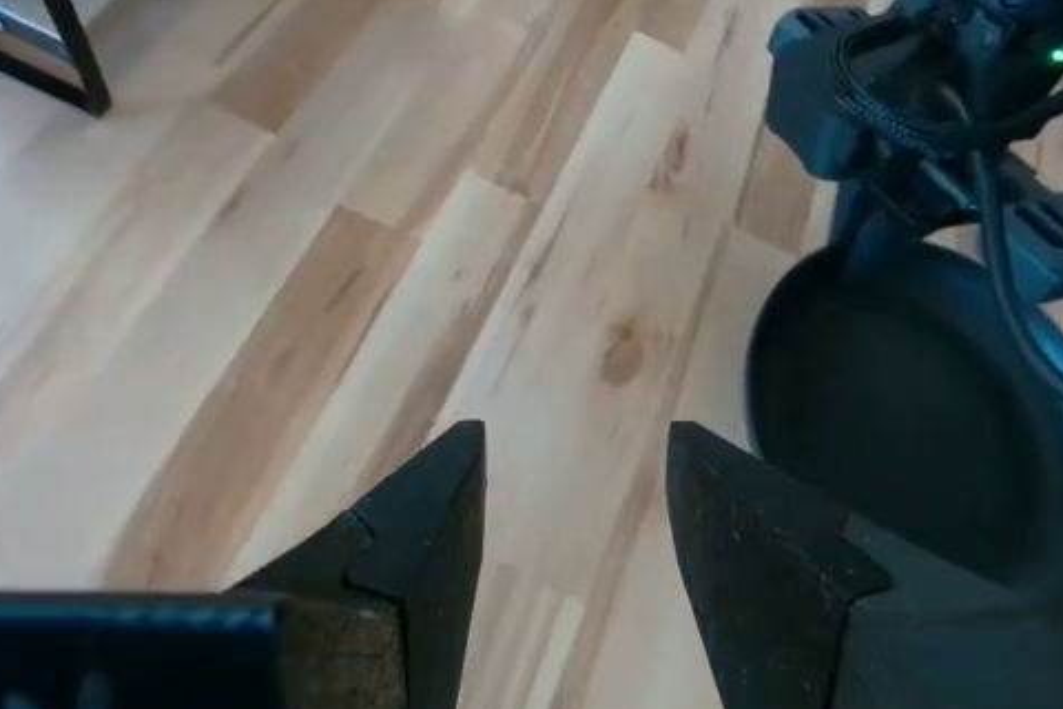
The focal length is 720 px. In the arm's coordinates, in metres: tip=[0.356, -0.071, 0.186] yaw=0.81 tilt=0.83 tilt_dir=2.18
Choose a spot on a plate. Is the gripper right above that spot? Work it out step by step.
Plate: pixel (917, 435)
Spot straight below the gripper: (442, 596)
Offset right in the picture: about 0.233 m
Offset up in the picture: about 0.081 m
Picture right, in the arm's axes = (cos(yaw), sin(yaw)) = (cos(0.81), sin(0.81)) = (0.689, 0.724)
Picture up, in the arm's axes = (-sin(yaw), cos(yaw)) = (-0.724, 0.689)
Move = offset right * picture right + offset up * picture up = 0.233 * (0.689, 0.724) + 0.081 * (-0.724, 0.689) = (0.102, 0.225) m
New position = tip + move = (0.356, -0.071) + (0.102, 0.225) = (0.458, 0.154) m
Length of the move = sqrt(0.102^2 + 0.225^2) = 0.247 m
Lined up (within 0.02 m)? 0.247 >= 0.02, so no
